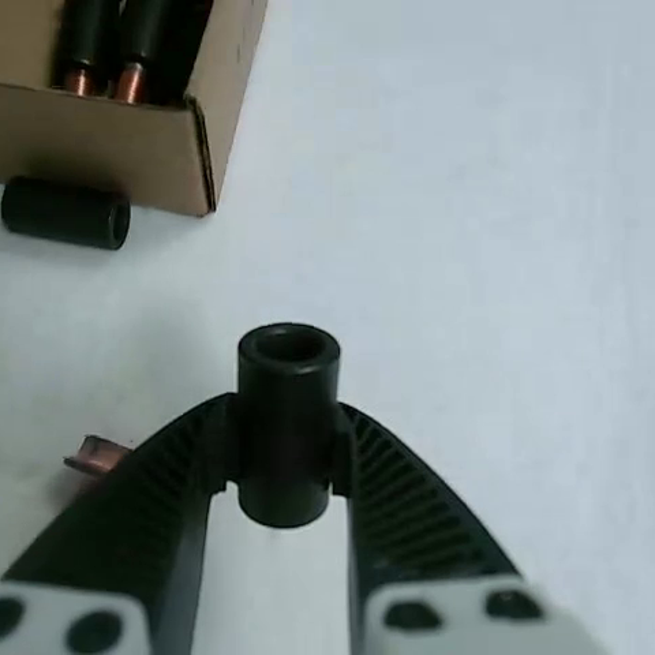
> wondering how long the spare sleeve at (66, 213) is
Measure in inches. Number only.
1.5
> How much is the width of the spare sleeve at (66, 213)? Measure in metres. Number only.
0.018
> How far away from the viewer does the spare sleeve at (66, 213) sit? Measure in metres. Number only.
0.183
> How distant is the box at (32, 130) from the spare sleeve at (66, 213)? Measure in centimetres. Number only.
2.4
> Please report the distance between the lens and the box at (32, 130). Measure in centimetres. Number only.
17.2
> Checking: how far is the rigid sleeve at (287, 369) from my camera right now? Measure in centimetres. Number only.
11.5
